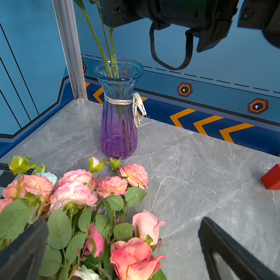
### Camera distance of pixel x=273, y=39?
Relative to the camera, pixel x=273, y=39 sits at a depth of 125 mm.

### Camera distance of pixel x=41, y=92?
Relative to the camera, pixel x=41, y=92 sits at a depth of 493 mm.

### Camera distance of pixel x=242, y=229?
Relative to the camera, pixel x=242, y=229 sits at a depth of 347 mm.

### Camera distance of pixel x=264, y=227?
Relative to the camera, pixel x=264, y=227 sits at a depth of 355 mm.

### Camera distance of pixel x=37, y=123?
Relative to the camera, pixel x=37, y=123 sits at a depth of 511 mm.

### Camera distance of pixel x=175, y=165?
Relative to the camera, pixel x=175, y=165 sits at a depth of 439 mm.

